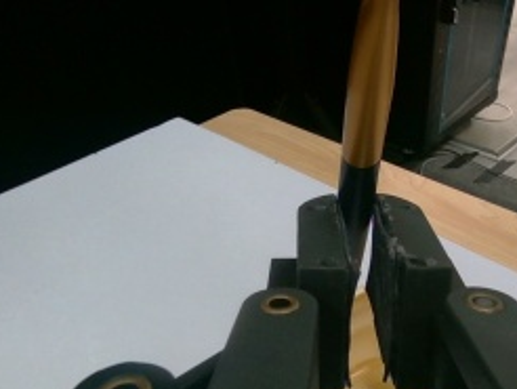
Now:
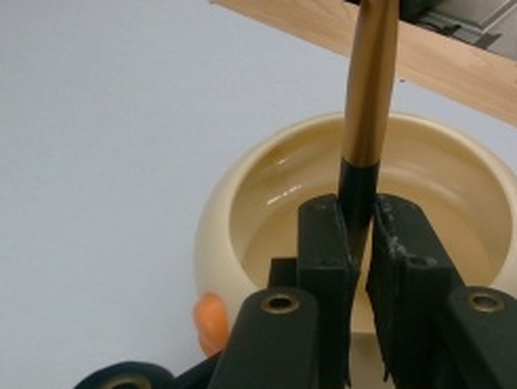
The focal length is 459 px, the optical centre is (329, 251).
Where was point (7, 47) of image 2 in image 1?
[121, 192]
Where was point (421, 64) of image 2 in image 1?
[440, 214]
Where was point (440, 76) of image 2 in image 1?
[456, 224]
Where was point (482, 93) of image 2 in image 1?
[489, 239]
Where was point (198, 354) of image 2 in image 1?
out of view
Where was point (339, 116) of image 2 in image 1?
hidden
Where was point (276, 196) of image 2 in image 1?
hidden
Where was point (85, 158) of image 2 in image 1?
[181, 285]
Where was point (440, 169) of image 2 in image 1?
hidden
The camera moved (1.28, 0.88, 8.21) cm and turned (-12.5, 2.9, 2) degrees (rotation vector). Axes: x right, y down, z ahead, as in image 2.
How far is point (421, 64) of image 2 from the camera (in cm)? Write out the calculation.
Match in image 1: (440, 214)
Lens distortion: small
Without the rotation = (440, 214) rotated by (12.5, -2.9, -2) degrees = (417, 107)
Shift in y = 107 − 64 = 43 px
Pixels from centre = 107 − 251 = -144 px
Depth = (focal length × move down − pixels from centre × move ahead) / shift = (459 × 0.88 − (-144) × 8.21) / 43 = (403.92 − (-1182.24)) / 43 = 1586.16 / 43 = 36.9 cm
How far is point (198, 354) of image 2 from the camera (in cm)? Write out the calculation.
Match in image 1: out of view, so can't triangulate
Depth by eye ≈ 20.6 cm
